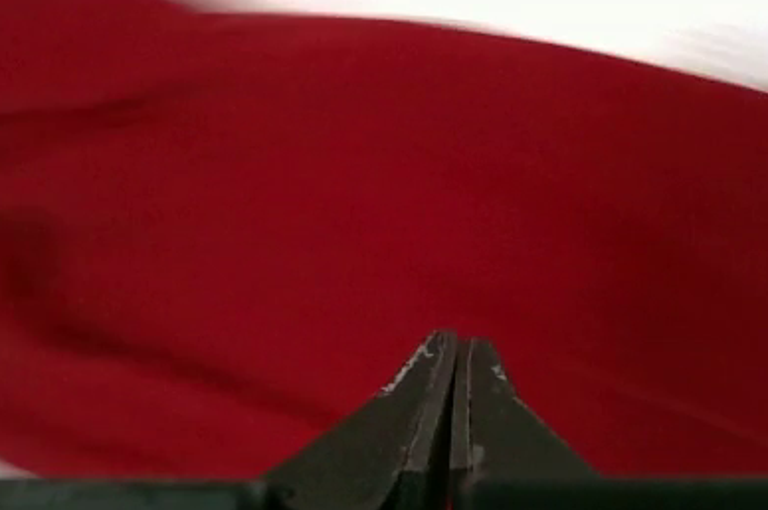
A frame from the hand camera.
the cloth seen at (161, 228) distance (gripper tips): 7.6 in
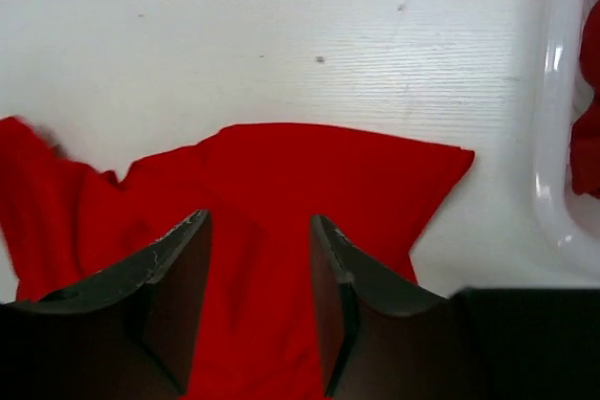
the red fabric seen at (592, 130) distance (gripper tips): 6.8 in
